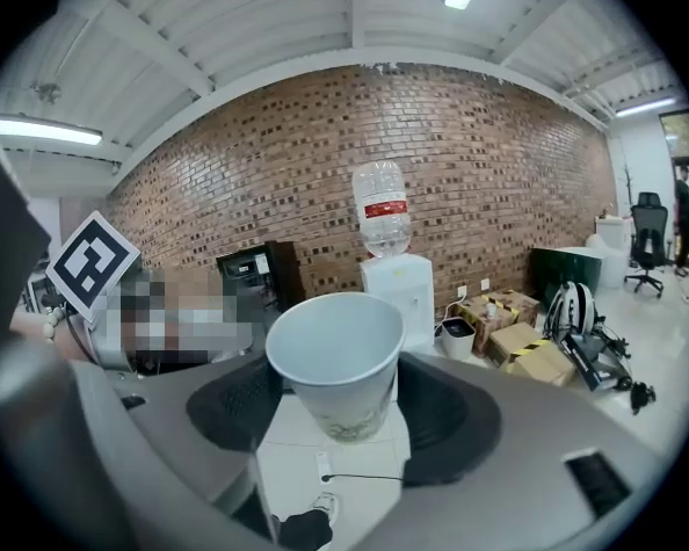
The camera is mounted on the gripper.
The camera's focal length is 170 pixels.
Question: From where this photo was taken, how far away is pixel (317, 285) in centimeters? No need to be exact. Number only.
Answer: 132

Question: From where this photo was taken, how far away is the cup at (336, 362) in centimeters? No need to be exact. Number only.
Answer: 11

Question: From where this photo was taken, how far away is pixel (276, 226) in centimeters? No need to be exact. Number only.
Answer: 121

